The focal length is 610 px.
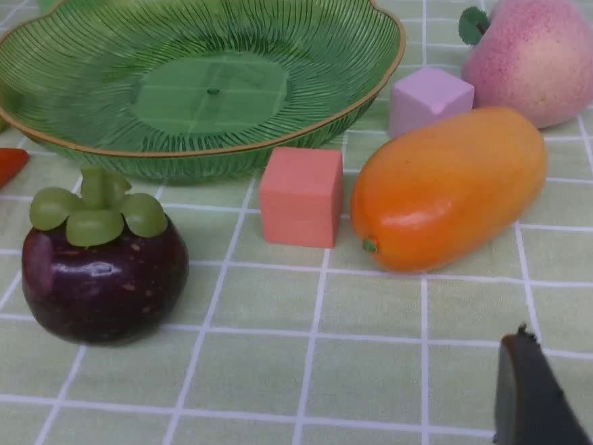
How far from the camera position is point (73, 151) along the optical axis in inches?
12.45

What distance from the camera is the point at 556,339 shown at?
250 mm

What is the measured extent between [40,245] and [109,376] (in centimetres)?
5.9

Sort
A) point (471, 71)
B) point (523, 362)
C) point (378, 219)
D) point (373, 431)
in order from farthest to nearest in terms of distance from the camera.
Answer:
point (471, 71) → point (378, 219) → point (373, 431) → point (523, 362)

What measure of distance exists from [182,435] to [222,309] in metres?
0.061

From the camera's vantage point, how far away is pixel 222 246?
307 millimetres

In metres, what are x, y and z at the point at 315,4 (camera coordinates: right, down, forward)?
(0.014, -0.156, 0.442)

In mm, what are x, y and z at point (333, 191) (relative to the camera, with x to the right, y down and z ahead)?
(17, -14, 281)

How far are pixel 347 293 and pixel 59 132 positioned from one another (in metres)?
0.205

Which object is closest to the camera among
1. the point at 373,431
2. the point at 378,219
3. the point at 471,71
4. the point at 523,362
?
the point at 523,362

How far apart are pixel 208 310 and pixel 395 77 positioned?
0.737 ft

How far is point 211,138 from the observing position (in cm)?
37.3

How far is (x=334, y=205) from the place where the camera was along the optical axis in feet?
0.947

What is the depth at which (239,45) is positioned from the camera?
0.458 metres

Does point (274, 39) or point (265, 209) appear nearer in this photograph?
point (265, 209)

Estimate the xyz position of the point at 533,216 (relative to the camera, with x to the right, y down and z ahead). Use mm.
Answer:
(121, -3, 307)

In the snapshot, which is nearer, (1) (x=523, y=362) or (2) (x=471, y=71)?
(1) (x=523, y=362)

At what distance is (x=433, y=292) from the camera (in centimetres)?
27.5

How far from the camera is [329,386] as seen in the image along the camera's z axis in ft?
0.797

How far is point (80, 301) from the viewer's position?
23.6 cm

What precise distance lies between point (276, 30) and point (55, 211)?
0.267 meters

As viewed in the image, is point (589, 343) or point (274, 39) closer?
point (589, 343)
